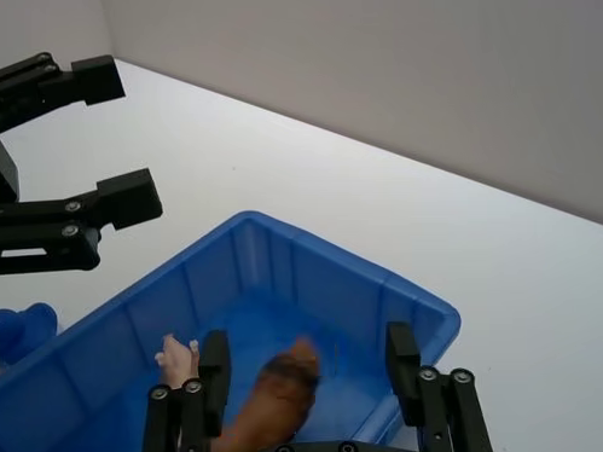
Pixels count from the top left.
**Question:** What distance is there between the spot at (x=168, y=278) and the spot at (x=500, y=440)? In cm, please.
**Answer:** 23.3 centimetres.

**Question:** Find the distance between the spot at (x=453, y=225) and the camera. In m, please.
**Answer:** 0.452 metres.

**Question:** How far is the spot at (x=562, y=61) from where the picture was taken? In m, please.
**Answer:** 0.407 metres.

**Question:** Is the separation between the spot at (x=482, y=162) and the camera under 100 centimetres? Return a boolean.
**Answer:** True

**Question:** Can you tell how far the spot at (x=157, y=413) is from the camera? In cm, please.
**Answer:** 13.9 centimetres.

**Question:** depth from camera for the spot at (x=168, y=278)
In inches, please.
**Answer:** 12.4 inches.

